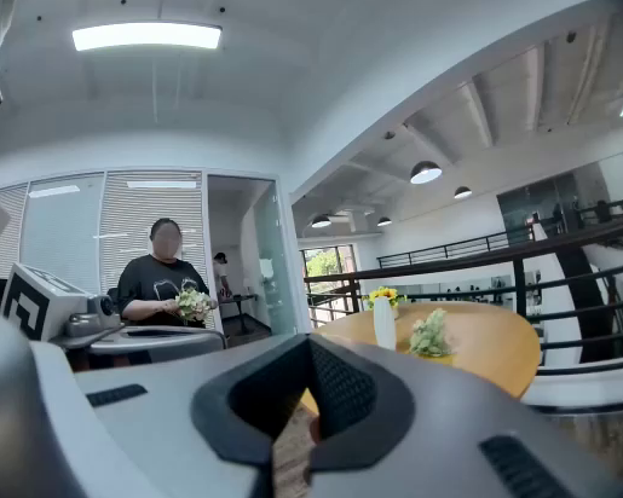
Need the farther of the point at 242,334 and the vase at 384,323 from the camera.
=> point at 242,334
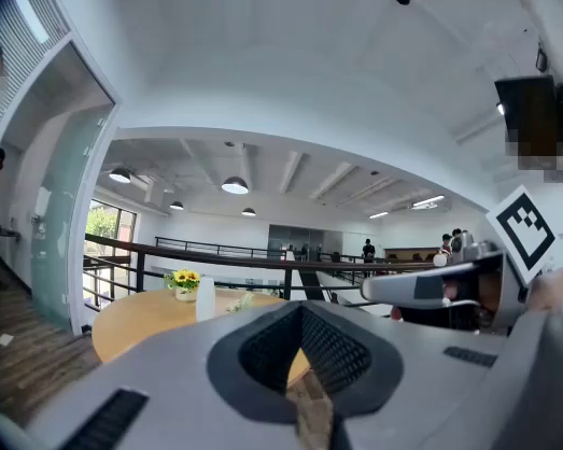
Need the farther of the vase at 206,299 and the point at 412,138 from the camera.
=> point at 412,138
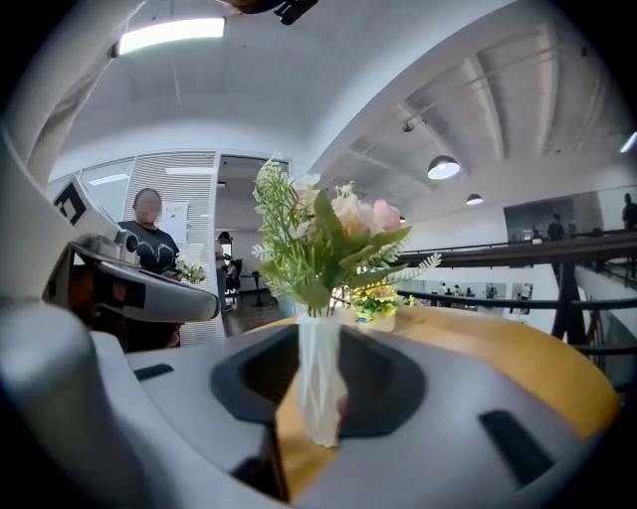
Need the farther of the point at 328,121 and the point at 313,164 from the camera.
=> point at 313,164
